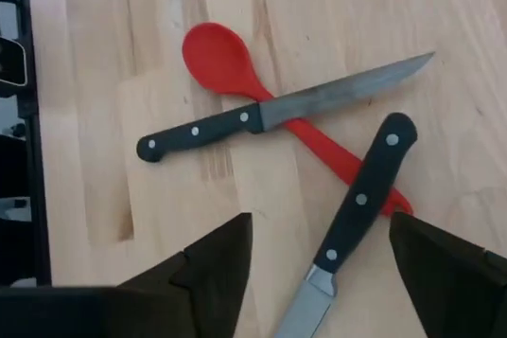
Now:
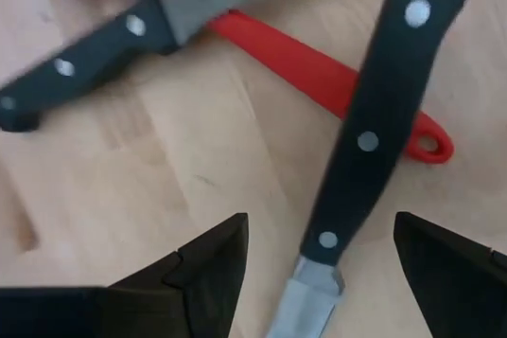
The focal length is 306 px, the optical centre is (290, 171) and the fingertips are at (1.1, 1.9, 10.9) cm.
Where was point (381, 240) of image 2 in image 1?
[366, 267]
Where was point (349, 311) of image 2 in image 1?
[341, 314]
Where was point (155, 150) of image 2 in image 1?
[231, 187]
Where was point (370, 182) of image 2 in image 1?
[361, 222]
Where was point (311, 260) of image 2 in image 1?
[319, 268]
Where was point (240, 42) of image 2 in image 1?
[299, 134]
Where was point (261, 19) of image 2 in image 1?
[313, 125]
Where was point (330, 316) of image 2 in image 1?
[325, 313]
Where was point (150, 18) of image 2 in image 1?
[252, 114]
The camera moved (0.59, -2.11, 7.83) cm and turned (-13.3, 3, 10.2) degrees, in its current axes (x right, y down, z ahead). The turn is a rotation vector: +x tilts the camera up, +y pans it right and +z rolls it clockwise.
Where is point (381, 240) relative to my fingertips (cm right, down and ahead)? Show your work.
Match in image 1: (366, 267)
Lens distortion: small
Corrected for the turn = (366, 267) rotated by (13.3, -3, -10.2) degrees = (355, 180)
Shift in y = 180 - 240 = -60 px
Pixels from centre = 180 - 171 = 9 px
Depth = (focal length * move down - pixels from centre * move ahead) / shift = (306 * (-2.11) - 9 * 7.83) / (-60) = (-645.66 - 70.47) / (-60) = -716.13 / (-60) = 11.9 cm
Right of the camera = (x - centre x) * depth / focal length = (381 - 290) * 11.9 / 306 = 3.5 cm
Down from the camera = (y - centre y) * depth / focal length = (240 - 171) * 11.9 / 306 = 2.7 cm
From the fingertips = (right, down, depth) - fingertips = (3.5, 2.7, 11.9) - (1.1, 1.9, 10.9) = (2.4, 0.8, 1.0) cm
Between the fingers? maybe
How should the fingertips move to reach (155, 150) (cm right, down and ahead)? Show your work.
Match in image 1: (231, 187)
Lens distortion: small
Corrected for the turn = (231, 187) rotated by (13.3, -3, -10.2) degrees = (211, 127)
Shift in x = 211 - 155 = 56 px
Pixels from centre = 211 - 290 = -79 px
Depth = (focal length * move right - pixels from centre * move ahead) / shift = (306 * 0.59 - (-79) * 7.83) / 56 = (180.54 - (-618.57)) / 56 = 799.11 / 56 = 14.3 cm
Right of the camera = (x - centre x) * depth / focal length = (155 - 290) * 14.3 / 306 = -6.3 cm
Down from the camera = (y - centre y) * depth / focal length = (150 - 171) * 14.3 / 306 = -1.0 cm
From the fingertips = (right, down, depth) - fingertips = (-6.3, -1.0, 14.3) - (1.1, 1.9, 10.9) = (-7.4, -2.9, 3.4) cm
Between the fingers? no
